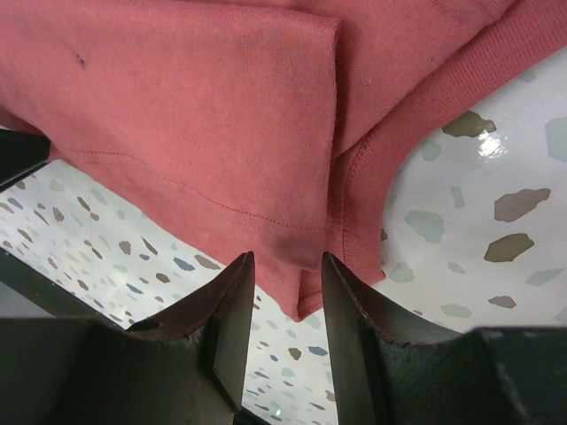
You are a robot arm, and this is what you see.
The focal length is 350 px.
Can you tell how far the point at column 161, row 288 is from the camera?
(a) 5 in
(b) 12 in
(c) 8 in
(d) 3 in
b
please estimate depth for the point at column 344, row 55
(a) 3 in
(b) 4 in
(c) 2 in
b
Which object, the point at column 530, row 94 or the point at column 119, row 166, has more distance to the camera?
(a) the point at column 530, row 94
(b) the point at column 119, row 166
b
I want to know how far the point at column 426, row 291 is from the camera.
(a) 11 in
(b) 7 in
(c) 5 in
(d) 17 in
b
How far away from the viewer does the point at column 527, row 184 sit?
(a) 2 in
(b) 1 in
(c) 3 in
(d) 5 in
d
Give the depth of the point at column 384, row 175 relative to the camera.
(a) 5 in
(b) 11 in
a
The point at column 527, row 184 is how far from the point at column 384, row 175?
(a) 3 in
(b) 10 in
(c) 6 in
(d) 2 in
d
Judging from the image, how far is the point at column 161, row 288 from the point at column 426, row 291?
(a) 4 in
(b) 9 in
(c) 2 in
b
